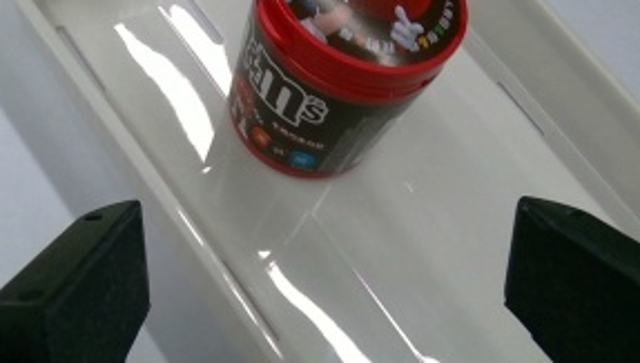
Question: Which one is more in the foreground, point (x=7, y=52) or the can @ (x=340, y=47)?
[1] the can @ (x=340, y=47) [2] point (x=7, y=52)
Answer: [1]

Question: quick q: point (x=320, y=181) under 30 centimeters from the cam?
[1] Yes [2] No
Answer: [1]

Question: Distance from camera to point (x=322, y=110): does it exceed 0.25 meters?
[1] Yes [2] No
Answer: [2]

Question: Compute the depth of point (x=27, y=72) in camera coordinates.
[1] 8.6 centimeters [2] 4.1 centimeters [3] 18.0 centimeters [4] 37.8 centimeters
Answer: [3]

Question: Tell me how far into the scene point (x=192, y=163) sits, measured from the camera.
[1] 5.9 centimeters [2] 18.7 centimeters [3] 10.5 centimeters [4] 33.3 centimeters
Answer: [2]

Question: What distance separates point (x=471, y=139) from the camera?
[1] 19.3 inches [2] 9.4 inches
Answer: [2]

